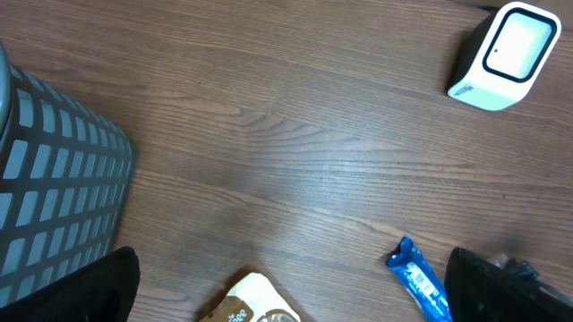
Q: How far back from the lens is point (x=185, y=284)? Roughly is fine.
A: About 42 centimetres.
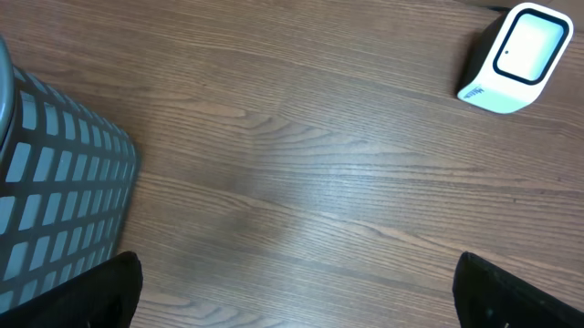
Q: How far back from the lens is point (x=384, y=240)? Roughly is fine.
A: About 44 centimetres.
